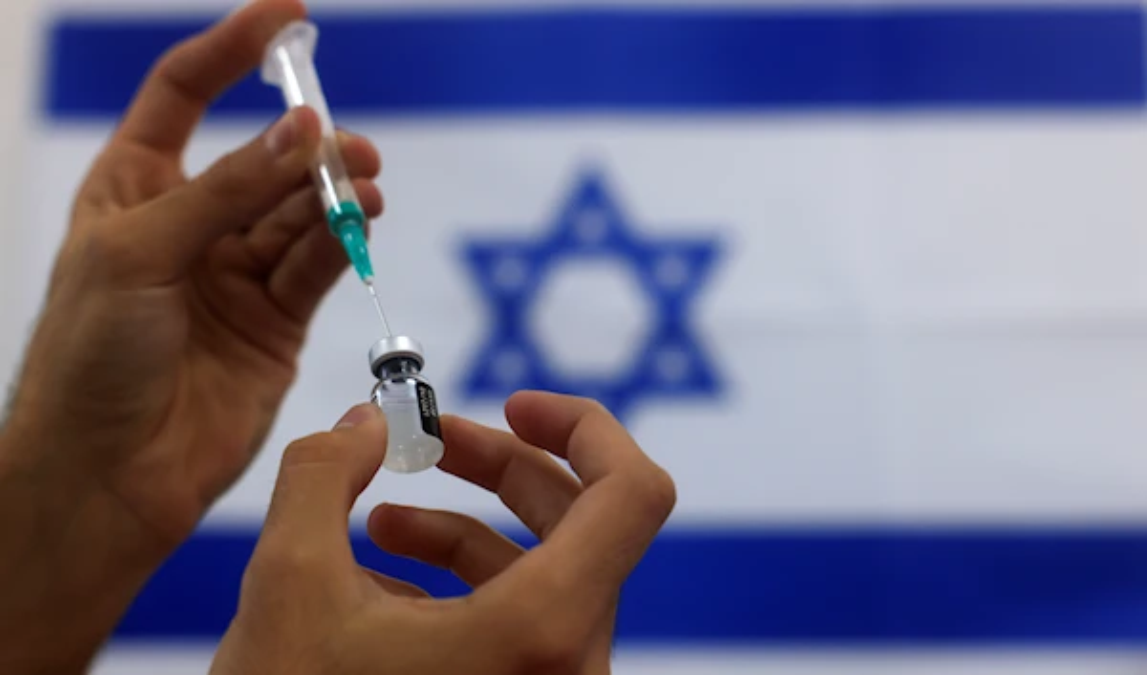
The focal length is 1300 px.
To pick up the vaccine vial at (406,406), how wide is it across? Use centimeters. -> Something like 1.3 centimeters.
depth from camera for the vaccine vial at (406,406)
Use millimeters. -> The camera is 310 millimeters from the vaccine vial at (406,406).
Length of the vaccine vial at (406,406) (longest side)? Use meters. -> Maybe 0.033 meters.
